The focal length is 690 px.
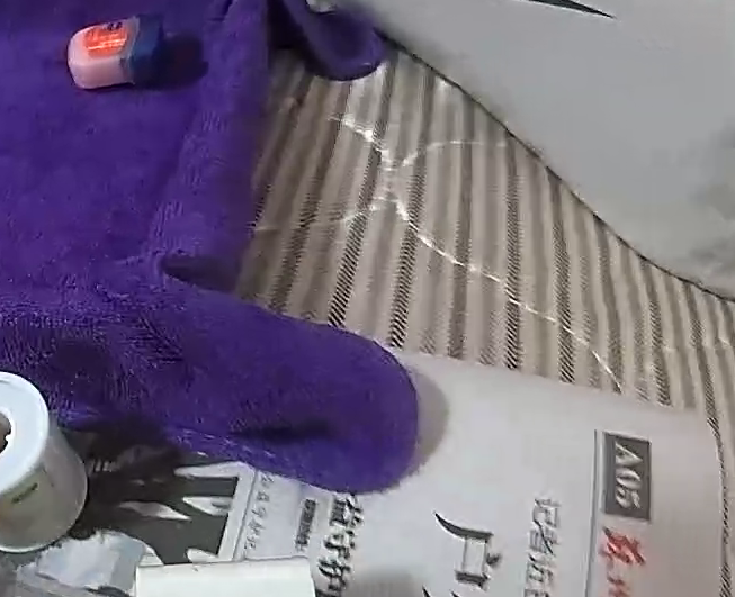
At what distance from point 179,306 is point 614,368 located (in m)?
0.122

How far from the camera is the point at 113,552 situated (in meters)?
0.131

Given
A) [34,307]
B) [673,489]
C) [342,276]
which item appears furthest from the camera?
[342,276]

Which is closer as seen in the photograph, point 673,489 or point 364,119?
point 673,489

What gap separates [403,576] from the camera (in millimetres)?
134

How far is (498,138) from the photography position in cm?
25.1

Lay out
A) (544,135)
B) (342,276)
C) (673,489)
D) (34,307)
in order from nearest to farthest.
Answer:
1. (34,307)
2. (673,489)
3. (342,276)
4. (544,135)

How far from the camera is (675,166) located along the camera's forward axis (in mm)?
191

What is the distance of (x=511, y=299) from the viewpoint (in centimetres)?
19.7

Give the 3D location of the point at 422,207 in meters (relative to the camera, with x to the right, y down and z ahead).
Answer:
(0.018, -0.029, 0.218)

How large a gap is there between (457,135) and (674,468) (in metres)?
0.143

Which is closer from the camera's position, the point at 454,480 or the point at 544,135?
the point at 454,480

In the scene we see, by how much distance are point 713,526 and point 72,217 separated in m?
0.191

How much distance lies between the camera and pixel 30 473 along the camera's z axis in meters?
0.111

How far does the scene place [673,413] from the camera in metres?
0.163

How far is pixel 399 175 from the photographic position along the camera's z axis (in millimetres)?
228

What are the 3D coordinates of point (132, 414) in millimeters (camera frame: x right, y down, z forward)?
(-50, 24, 141)

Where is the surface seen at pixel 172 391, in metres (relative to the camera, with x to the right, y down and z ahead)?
(-0.039, 0.018, 0.133)

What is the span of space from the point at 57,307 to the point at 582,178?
170 mm

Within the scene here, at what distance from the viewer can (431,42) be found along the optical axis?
0.248 meters

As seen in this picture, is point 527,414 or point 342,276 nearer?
point 527,414

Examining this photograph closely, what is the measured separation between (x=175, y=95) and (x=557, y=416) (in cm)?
17.1

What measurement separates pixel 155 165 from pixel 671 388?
16.8cm
